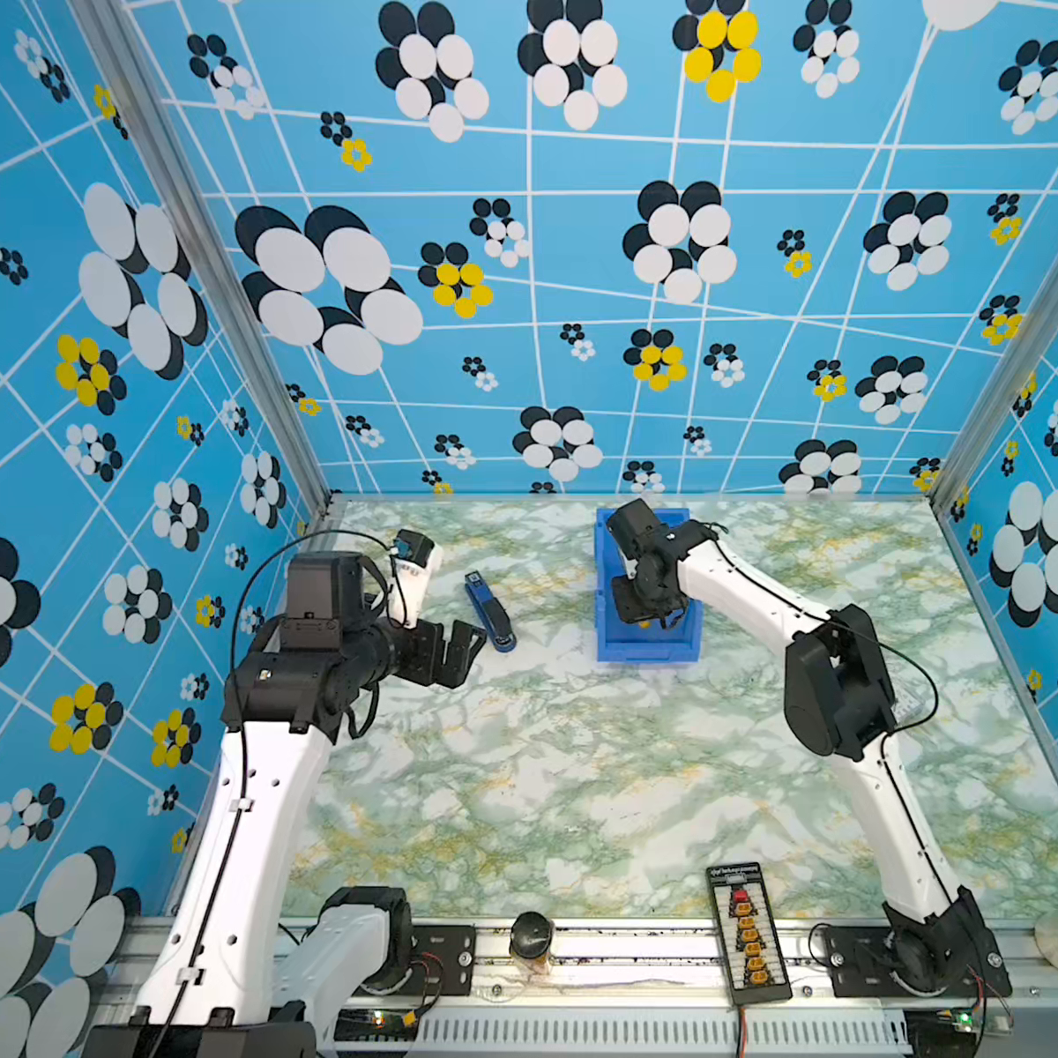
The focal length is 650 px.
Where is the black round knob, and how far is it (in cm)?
(532, 935), 67.5 cm
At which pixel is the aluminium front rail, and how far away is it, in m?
(552, 991), 0.738 m
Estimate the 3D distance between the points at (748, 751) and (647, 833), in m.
0.184
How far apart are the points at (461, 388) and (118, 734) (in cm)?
68.0
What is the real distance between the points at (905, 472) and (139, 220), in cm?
124.1
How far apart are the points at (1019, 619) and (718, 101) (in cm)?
88.5
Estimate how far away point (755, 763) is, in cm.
90.3
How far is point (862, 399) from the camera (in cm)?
110.2
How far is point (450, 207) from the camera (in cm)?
87.5
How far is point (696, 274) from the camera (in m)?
0.943
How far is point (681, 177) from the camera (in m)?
0.843
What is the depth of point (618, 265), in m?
0.927
